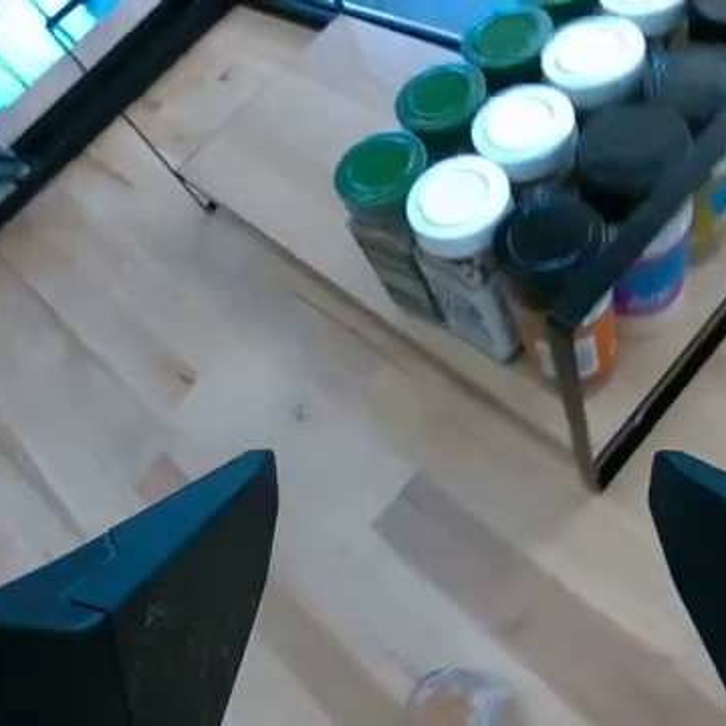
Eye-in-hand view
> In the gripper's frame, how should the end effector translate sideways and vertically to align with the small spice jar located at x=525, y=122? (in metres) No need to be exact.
0.04 metres to the right, 0.06 metres up
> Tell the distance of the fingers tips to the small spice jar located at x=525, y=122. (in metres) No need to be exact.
0.22 metres
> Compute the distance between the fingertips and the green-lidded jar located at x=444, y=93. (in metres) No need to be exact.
0.25 metres
